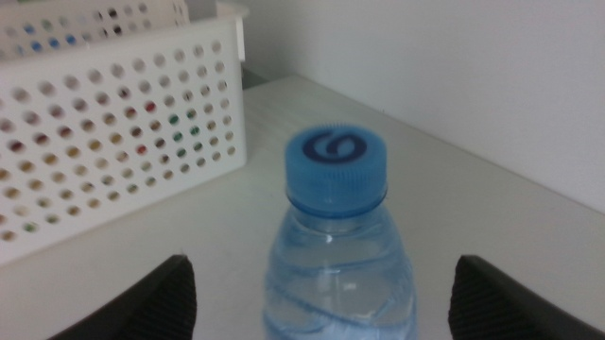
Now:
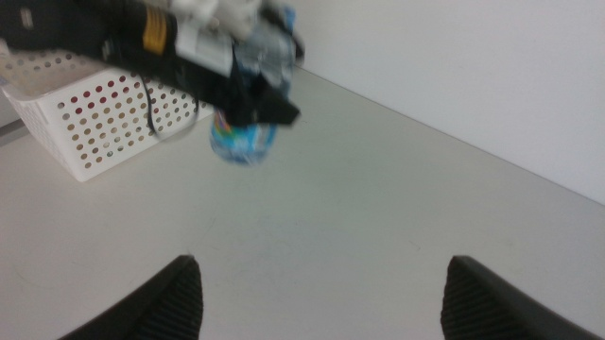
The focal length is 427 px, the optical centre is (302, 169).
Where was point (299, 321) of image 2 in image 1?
out of view
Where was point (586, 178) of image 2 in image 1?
out of view
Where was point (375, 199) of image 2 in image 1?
out of view
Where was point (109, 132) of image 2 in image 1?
[33, 191]
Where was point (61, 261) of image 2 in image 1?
out of view
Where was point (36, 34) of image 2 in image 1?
moved
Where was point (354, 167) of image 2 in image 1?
hidden
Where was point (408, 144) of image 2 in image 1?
[592, 266]
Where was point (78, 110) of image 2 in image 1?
out of view
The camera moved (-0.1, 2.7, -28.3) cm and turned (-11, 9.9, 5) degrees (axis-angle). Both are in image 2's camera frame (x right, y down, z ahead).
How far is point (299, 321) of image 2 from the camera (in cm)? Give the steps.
Same point in image 1: out of view, so can't triangulate
Depth ≈ 43.6 cm
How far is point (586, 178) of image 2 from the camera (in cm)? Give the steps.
Same point in image 1: out of view, so can't triangulate
Depth ≈ 54.6 cm
